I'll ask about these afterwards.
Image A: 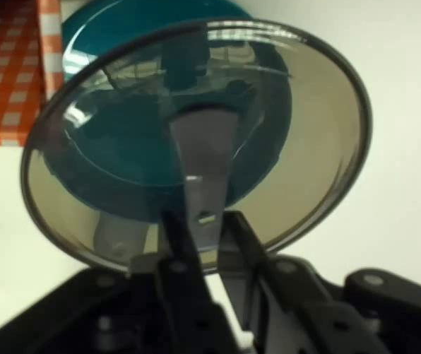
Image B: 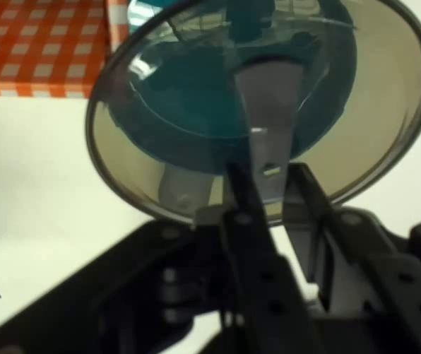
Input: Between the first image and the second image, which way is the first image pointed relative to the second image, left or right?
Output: right
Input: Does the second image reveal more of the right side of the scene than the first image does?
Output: no
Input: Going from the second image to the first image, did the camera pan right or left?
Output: right
